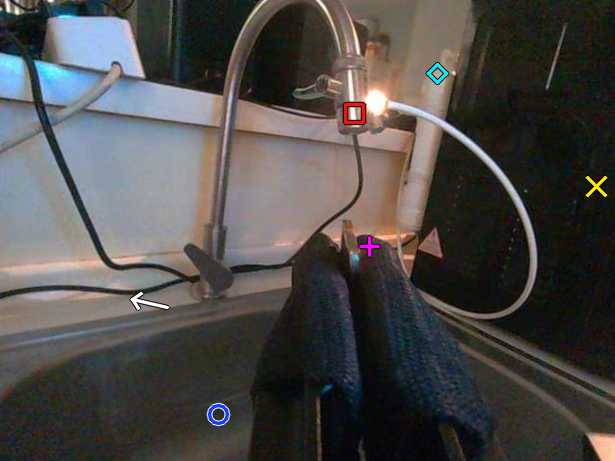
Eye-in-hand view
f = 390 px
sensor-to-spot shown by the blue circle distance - 47 centimeters
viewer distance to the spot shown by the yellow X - 43 centimeters
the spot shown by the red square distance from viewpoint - 30 centimeters
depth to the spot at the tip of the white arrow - 43 centimeters
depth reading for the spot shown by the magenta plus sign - 9 centimeters
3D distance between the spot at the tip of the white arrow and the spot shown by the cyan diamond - 51 centimeters
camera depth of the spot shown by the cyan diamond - 56 centimeters
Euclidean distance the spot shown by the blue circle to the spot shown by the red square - 38 centimeters
